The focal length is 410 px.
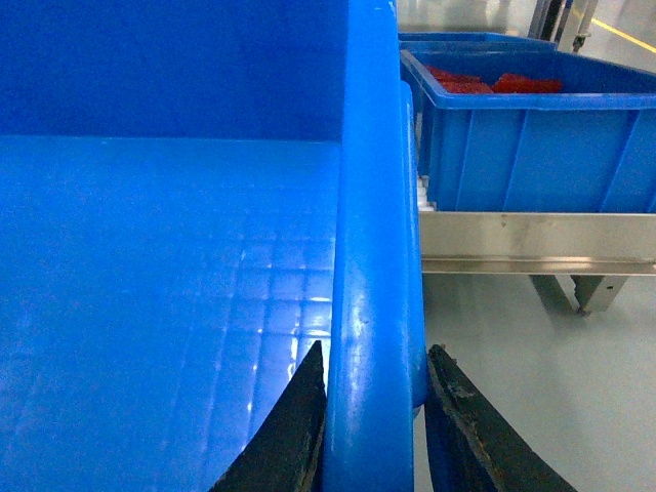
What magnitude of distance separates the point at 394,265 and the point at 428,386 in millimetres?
26

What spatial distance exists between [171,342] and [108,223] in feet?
0.341

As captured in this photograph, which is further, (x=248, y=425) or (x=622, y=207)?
(x=622, y=207)

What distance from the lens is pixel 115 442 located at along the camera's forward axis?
21.2cm

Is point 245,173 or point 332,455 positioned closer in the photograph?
point 332,455

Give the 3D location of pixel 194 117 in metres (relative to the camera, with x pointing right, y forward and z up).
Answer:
(-0.101, 0.293, 0.098)

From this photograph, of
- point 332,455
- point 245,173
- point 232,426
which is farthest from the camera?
point 245,173

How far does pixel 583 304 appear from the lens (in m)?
0.928

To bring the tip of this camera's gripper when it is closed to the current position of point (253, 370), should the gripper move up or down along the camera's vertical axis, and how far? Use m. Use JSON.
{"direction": "down", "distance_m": 0.042}

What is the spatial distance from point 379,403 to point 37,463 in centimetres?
21.8

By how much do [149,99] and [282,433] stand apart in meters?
0.288

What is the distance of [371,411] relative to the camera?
7.5 cm

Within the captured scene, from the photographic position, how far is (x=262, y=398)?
223mm

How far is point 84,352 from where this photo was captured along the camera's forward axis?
239 millimetres

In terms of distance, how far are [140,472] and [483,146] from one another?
49.6cm

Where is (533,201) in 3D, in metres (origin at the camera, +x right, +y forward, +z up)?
(0.277, 0.579, 0.074)

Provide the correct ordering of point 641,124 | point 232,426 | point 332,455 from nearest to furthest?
1. point 332,455
2. point 232,426
3. point 641,124

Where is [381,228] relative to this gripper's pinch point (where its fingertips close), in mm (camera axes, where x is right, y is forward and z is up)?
(1, -8, 29)

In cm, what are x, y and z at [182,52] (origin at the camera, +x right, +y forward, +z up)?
(-8.9, 23.9, 11.8)

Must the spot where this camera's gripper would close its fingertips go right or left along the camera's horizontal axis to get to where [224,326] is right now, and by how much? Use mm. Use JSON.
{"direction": "left", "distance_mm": 75}

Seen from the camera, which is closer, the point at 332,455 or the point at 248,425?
the point at 332,455

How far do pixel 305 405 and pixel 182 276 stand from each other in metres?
0.211

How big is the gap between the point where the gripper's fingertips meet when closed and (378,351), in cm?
2.0

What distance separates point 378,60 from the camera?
120mm

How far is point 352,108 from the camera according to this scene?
11.1 cm

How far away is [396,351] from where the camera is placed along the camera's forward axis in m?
0.082

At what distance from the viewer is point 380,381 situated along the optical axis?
79 millimetres
